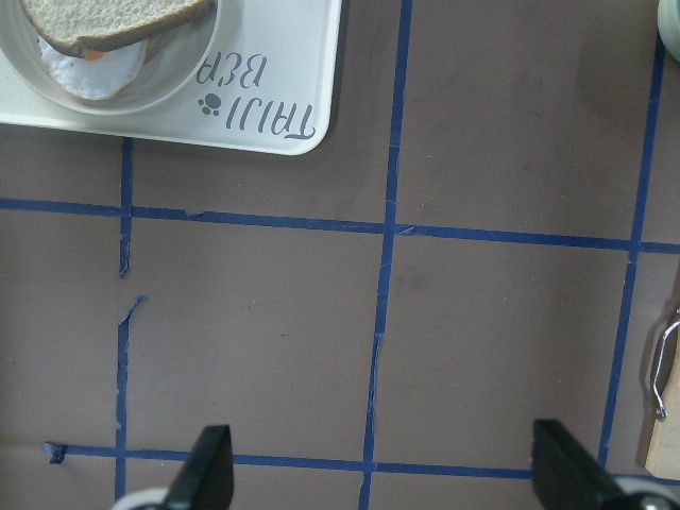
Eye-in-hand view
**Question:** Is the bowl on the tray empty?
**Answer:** No, it has bread and other food in it.

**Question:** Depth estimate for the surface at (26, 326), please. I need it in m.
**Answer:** Roughly 0.465 m

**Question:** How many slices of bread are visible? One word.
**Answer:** One

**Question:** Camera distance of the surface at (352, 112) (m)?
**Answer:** Roughly 0.451 m

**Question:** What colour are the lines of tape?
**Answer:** Dark blue

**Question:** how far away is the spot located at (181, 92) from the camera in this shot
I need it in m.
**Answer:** Roughly 0.445 m

